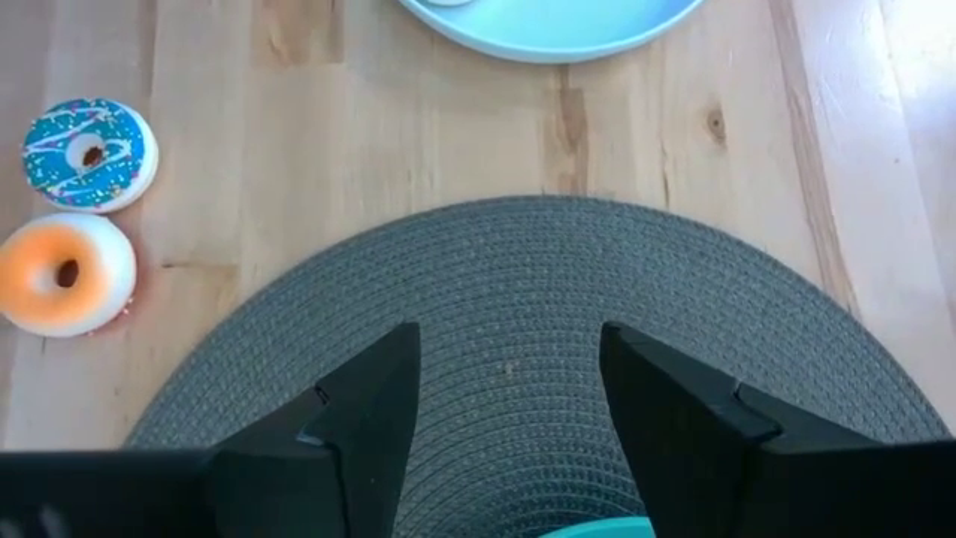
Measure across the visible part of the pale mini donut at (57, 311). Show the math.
Physical size: about 4.6 cm
Edge pixels: (67, 214), (67, 335)
Apparent size = 335 - 214 = 121 px
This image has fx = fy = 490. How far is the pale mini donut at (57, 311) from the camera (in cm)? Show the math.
Depth = focal length * physical size / apparent size = 490 * 4.6 / 121 = 18.6 cm
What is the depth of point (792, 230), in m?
0.216
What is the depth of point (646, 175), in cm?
21.8
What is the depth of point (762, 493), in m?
0.060
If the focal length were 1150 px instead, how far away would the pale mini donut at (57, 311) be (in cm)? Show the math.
Depth = focal length * physical size / apparent size = 1150 * 4.6 / 121 = 43.7 cm
